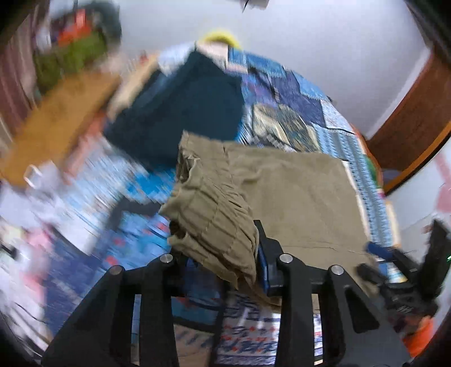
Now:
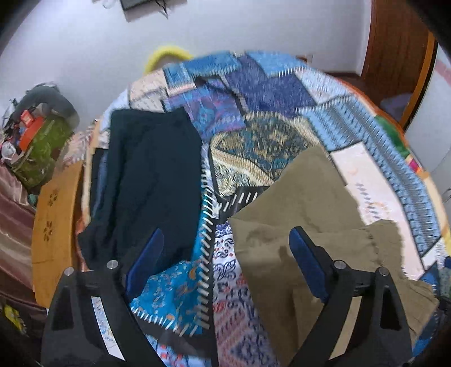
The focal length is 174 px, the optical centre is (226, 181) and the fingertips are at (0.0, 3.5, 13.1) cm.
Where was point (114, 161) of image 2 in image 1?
[181, 78]
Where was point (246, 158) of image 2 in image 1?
[277, 121]
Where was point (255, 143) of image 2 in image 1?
[283, 118]
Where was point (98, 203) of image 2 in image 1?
[150, 99]
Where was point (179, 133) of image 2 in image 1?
[232, 89]
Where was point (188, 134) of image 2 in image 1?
[237, 93]
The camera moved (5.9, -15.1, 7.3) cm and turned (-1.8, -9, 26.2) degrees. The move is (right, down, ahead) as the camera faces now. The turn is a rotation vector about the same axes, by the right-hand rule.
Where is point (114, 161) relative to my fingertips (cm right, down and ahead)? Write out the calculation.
In image 1: (181, 78)
Lens distortion: too large to triangulate
Depth by eye ~ 26.8 cm
Right of the camera ~ -20.3 cm
Down from the camera ~ -3.7 cm
From the fingertips = (right, down, depth) - fingertips = (-20.3, -3.7, 26.8) - (0.0, 3.5, 13.1) = (-20.3, -7.2, 13.7) cm
Between the fingers? no
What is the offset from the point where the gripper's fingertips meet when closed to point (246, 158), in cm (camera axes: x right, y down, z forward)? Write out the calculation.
In image 1: (277, 121)
Lens distortion: too large to triangulate
Depth by eye ~ 24.8 cm
Right of the camera = (x - centre x) * depth / focal length = (246 - 226) * 24.8 / 174 = 2.9 cm
Down from the camera = (y - centre y) * depth / focal length = (158 - 181) * 24.8 / 174 = -3.3 cm
From the fingertips = (right, down, depth) - fingertips = (2.9, -3.3, 24.8) - (0.0, 3.5, 13.1) = (2.9, -6.8, 11.7) cm
Between the fingers? no
